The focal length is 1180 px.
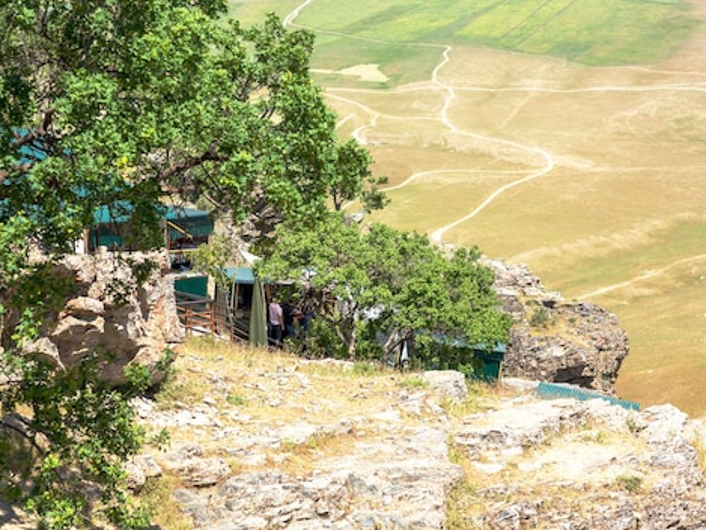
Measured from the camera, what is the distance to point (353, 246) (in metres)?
46.8

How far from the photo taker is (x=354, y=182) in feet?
123

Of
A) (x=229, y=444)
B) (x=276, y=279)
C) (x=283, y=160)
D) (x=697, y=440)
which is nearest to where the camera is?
(x=283, y=160)

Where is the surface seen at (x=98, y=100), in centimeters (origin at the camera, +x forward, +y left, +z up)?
(1789, 387, 251)

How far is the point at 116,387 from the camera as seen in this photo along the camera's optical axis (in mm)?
26175

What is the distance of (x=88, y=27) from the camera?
62.4ft

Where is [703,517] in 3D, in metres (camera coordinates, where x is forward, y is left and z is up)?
(28.20, -8.33, -5.99)

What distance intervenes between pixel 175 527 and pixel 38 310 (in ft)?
22.5

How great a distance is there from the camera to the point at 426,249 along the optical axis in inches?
1924

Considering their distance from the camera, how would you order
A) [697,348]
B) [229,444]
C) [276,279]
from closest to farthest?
[229,444], [276,279], [697,348]

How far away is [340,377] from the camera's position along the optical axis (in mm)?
32847

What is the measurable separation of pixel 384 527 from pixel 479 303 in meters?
25.4

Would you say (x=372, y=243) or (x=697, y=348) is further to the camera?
(x=697, y=348)

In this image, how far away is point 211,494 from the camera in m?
23.3

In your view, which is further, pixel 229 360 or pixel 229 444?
pixel 229 360

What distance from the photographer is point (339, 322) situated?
4664cm

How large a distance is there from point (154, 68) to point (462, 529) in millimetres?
11999

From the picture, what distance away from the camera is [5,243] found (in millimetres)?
15805

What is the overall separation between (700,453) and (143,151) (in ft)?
61.0

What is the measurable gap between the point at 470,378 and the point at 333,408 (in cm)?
1470

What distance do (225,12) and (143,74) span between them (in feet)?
75.3

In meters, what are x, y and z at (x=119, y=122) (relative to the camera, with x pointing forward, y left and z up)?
(17.95, 3.56, 2.17)

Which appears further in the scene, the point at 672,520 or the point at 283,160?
the point at 672,520
